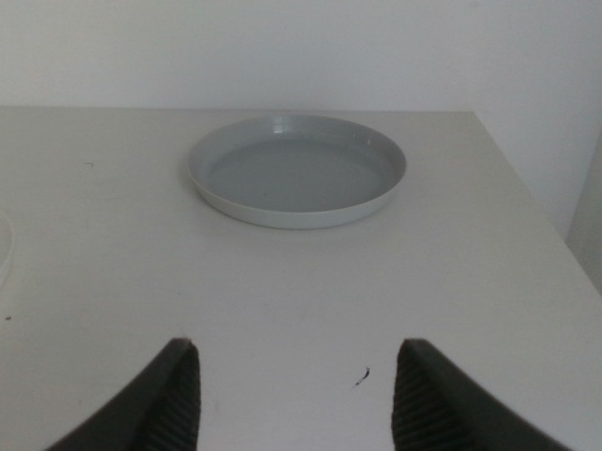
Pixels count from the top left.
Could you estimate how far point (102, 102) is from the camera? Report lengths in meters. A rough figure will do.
0.62 m.
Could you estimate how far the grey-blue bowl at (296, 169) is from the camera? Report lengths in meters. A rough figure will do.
0.51 m.
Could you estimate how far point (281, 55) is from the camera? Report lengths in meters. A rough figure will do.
0.60 m.
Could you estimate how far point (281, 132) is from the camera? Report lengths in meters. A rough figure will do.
0.57 m.
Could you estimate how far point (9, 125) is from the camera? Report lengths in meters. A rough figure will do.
0.59 m.
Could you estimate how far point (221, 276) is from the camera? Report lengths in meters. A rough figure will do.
0.38 m.
